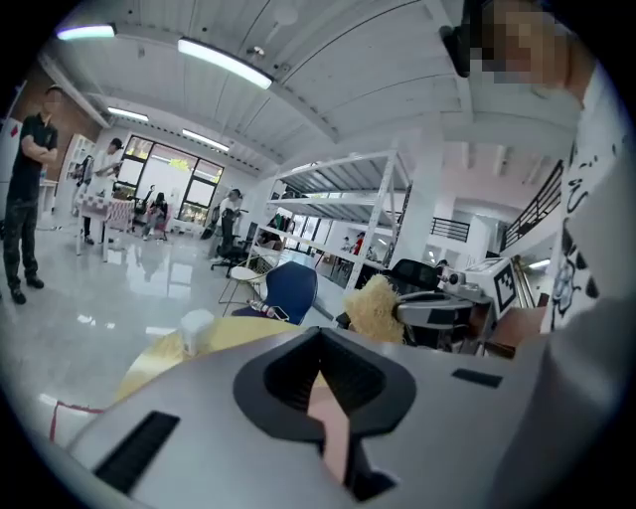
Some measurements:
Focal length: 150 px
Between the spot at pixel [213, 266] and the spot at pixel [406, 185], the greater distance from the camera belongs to the spot at pixel [213, 266].
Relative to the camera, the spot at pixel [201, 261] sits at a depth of 2.57 m.
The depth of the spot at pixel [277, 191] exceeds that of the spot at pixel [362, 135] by 3.54 m.
